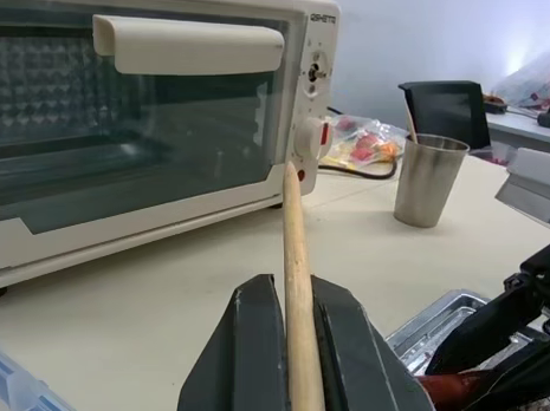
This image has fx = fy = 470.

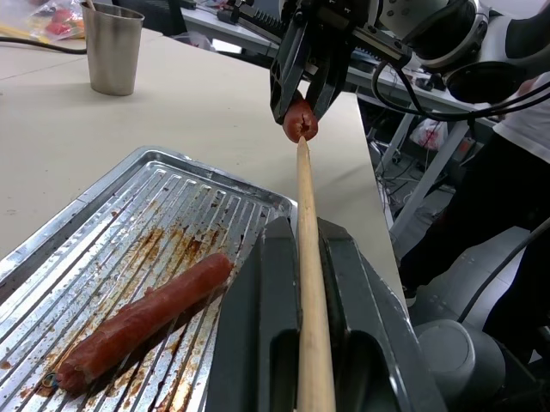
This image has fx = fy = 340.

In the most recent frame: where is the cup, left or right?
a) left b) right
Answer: a
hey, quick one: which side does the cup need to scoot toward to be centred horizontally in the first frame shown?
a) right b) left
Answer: b
